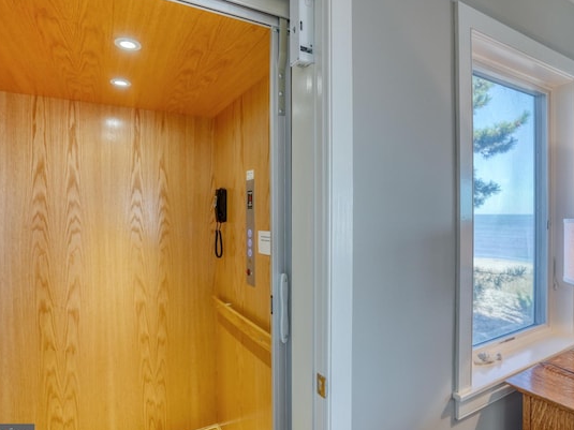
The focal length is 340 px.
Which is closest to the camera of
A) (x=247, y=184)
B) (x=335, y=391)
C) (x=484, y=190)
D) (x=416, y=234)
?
(x=335, y=391)

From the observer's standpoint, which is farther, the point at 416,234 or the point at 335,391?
the point at 416,234

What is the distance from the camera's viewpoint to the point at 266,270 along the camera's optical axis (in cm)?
171

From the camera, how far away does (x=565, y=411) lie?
1093 mm

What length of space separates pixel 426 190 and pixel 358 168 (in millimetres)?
298

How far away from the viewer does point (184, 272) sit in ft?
7.90

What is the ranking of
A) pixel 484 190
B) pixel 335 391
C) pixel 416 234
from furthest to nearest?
pixel 484 190 → pixel 416 234 → pixel 335 391

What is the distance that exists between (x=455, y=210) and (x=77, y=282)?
213 centimetres

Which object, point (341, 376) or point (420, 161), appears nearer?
point (341, 376)

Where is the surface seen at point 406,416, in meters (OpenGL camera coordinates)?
(0.37, -0.63, -1.05)

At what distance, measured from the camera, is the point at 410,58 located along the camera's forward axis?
1085 mm

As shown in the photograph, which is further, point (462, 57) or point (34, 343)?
point (34, 343)

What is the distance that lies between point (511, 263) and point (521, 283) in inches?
6.0

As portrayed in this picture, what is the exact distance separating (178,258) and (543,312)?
221cm

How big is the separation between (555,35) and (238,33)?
1.49 metres

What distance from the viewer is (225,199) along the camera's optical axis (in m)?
2.26

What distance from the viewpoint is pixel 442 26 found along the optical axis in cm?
117

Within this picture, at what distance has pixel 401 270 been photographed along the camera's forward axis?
3.47 ft

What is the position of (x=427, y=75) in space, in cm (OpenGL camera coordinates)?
(47, 46, -112)

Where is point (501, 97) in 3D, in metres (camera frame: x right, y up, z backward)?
(1.05, 0.58, -1.63)

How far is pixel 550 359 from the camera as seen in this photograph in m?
1.46

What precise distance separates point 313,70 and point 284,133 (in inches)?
9.5

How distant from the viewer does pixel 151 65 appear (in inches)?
64.5
